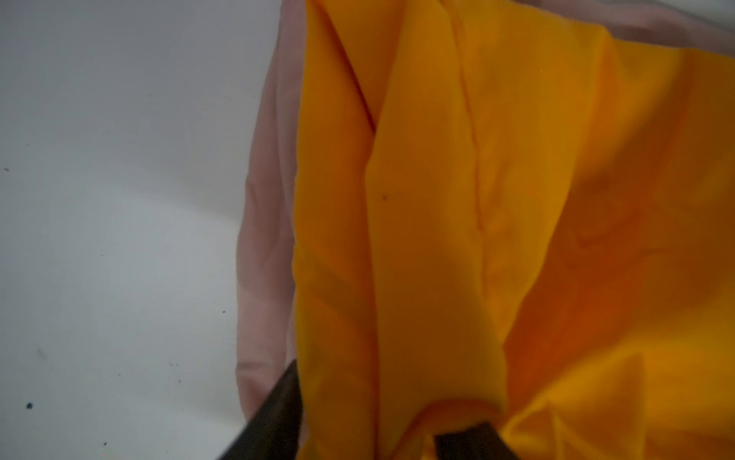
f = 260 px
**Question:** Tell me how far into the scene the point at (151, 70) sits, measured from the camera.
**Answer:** 120 mm.

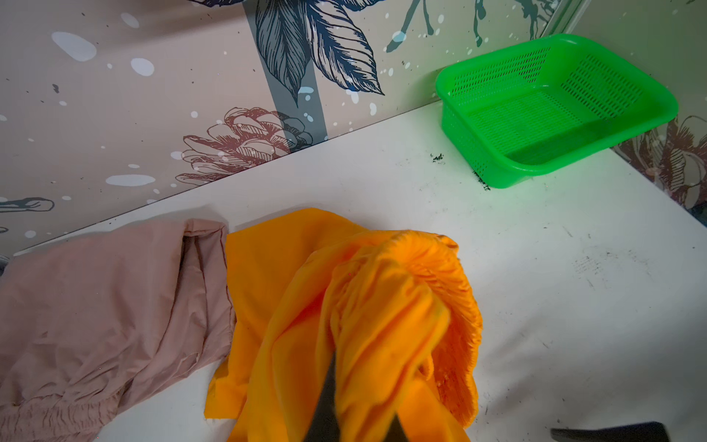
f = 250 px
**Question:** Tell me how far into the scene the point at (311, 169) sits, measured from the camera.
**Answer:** 501 mm.

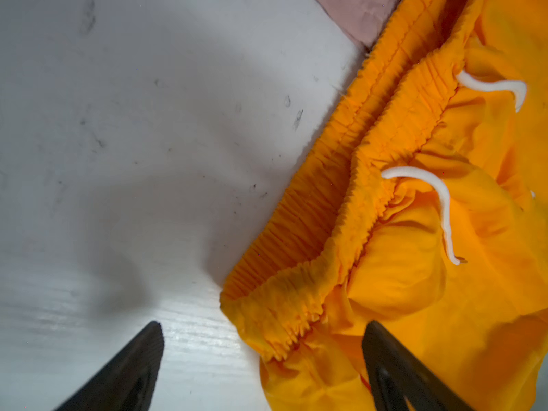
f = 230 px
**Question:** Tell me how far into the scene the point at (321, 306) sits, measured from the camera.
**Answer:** 126 mm.

